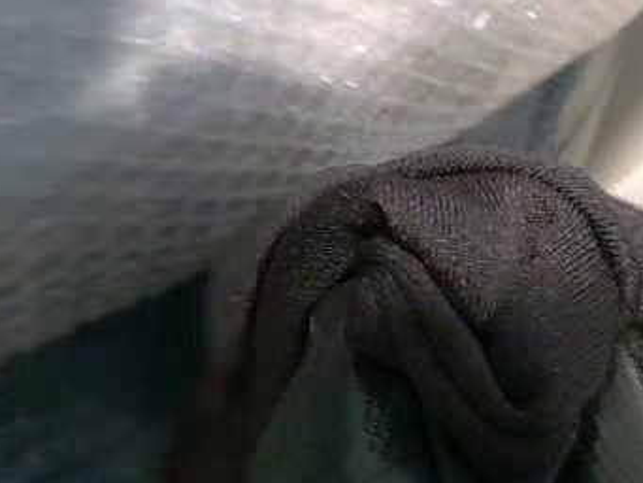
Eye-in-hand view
Q1. From the camera, how far is the bunched dark garment at pixel (500, 312)?
1: 36mm 2: 19mm 3: 68mm
A1. 3: 68mm

Q2. Say the depth of the spot at pixel (474, 48).
1: 343mm 2: 1239mm 3: 180mm 4: 652mm
A2. 3: 180mm

Q3. How far back from the lens is the spot at pixel (313, 48)?
1: 144mm 2: 66mm
A3. 1: 144mm

Q4. quick check: the spot at pixel (342, 21) or the spot at pixel (600, 338) closer to cam?
1: the spot at pixel (342, 21) 2: the spot at pixel (600, 338)
A4. 2: the spot at pixel (600, 338)

Q5. what is distance between the spot at pixel (474, 48) and the bunched dark garment at pixel (500, 312)
1: 88mm 2: 126mm 3: 62mm
A5. 2: 126mm

Q6. Let me know the depth of the spot at pixel (46, 236).
1: 72mm 2: 139mm
A6. 2: 139mm

Q7. what's the real distance the spot at pixel (46, 236) to the spot at pixel (600, 338)
1: 12mm 2: 102mm 3: 50mm 4: 24mm
A7. 2: 102mm

